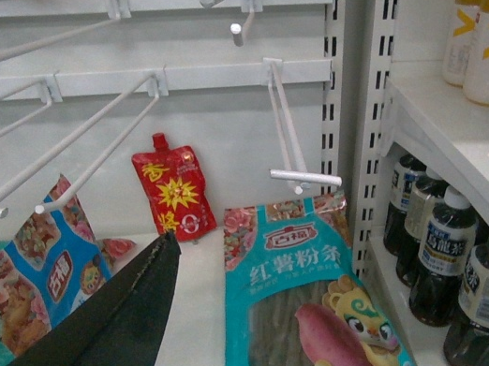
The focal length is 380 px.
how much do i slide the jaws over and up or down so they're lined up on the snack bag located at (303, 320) left 0.1 cm, down 28.9 cm
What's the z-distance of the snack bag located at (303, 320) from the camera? 41.5 cm
